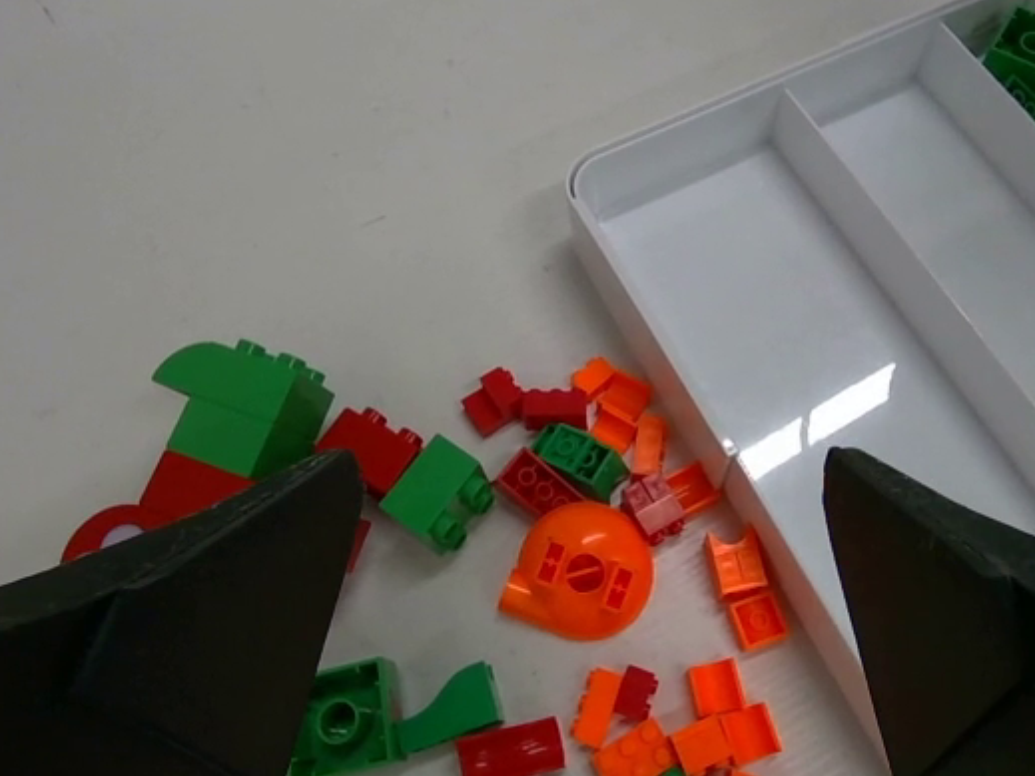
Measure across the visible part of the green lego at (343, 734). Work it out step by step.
Actual span ≈ 3.1 cm
Edge pixels: (331, 669), (351, 773)
Apparent span = √((351 - 331)² + (773 - 669)²) = 106 px
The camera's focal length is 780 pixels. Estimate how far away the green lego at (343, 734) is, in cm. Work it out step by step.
Depth = focal length × actual span / apparent span = 780 × 3.1 / 106 = 22.8 cm
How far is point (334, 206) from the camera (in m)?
0.347
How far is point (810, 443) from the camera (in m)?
0.293
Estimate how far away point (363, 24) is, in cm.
39.5
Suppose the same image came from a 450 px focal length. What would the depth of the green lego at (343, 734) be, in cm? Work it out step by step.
Depth = focal length × actual span / apparent span = 450 × 3.1 / 106 = 13.2 cm
